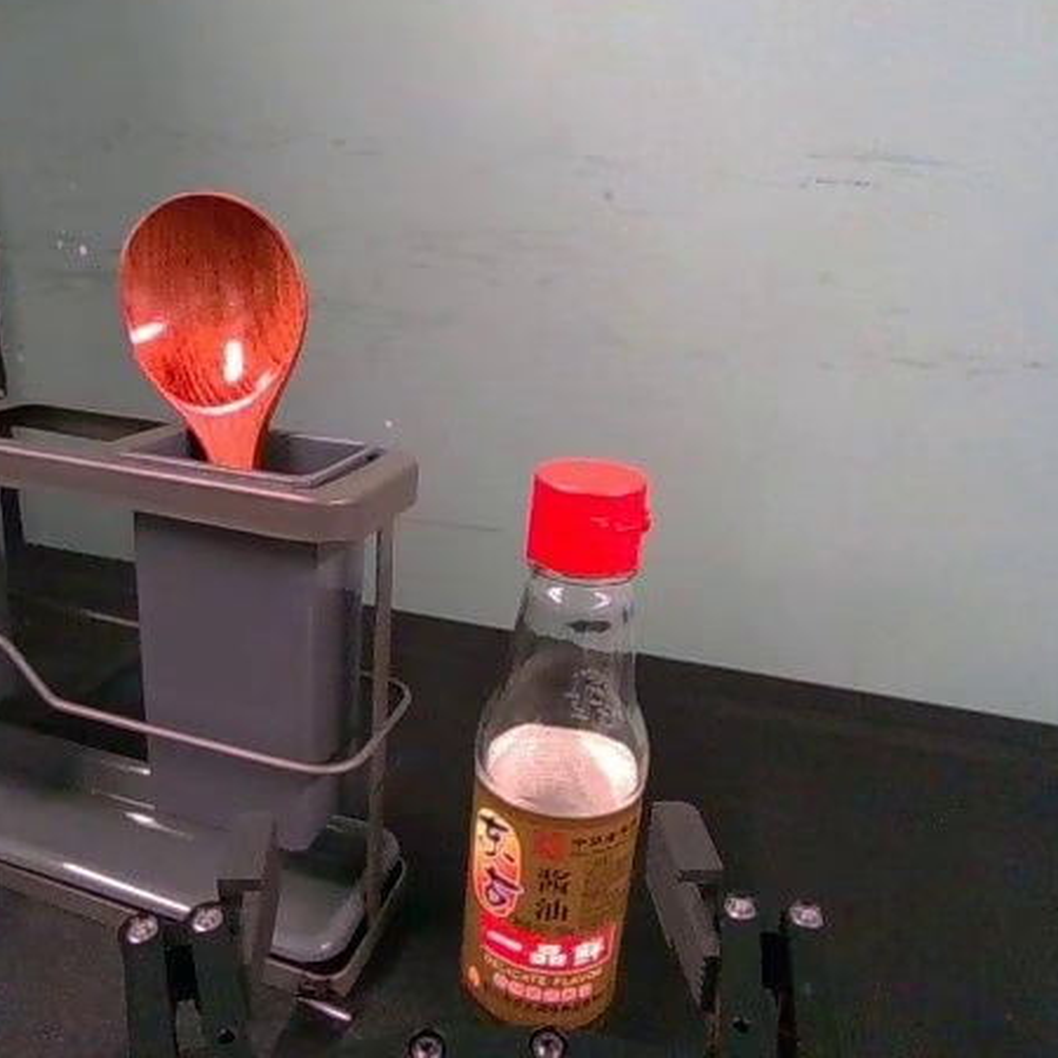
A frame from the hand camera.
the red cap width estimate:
0.030 metres
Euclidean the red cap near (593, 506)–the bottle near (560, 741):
0.065 metres
